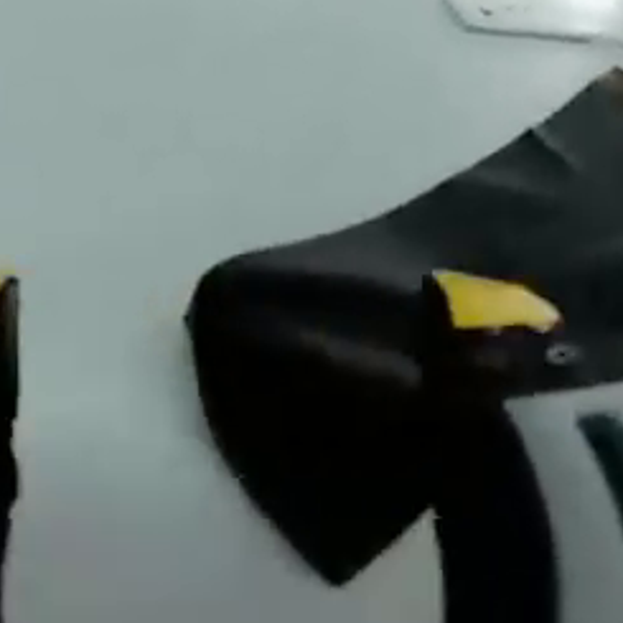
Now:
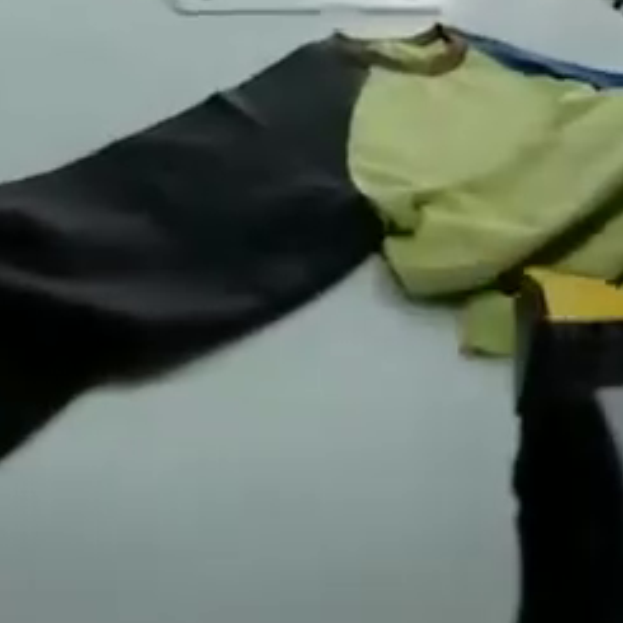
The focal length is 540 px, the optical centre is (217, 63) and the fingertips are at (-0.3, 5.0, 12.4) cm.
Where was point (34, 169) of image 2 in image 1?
[357, 209]
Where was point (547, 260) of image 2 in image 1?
out of view
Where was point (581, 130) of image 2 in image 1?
out of view
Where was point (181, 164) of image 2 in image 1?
[516, 214]
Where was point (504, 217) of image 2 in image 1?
out of view
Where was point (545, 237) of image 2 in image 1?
out of view
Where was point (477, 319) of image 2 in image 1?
out of view
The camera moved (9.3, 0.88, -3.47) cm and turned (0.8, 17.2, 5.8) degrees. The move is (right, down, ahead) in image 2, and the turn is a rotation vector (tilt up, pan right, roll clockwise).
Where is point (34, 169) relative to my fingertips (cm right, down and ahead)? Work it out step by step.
Same point in image 1: (357, 209)
Lens distortion: too large to triangulate
Depth ≈ 26.4 cm
Right of the camera ≈ -9.5 cm
Down from the camera ≈ 5.5 cm
From the fingertips = (right, down, depth) - fingertips = (-9.5, 5.5, 26.4) - (-0.3, 5.0, 12.4) = (-9.2, 0.5, 14.0) cm
Between the fingers? no
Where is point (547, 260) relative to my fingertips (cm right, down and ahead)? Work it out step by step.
Same point in image 1: out of view, so can't triangulate
Depth ≈ 21.3 cm
Right of the camera ≈ 16.0 cm
Down from the camera ≈ 9.6 cm
From the fingertips = (right, down, depth) - fingertips = (16.0, 9.6, 21.3) - (-0.3, 5.0, 12.4) = (16.3, 4.6, 8.9) cm
Between the fingers? no
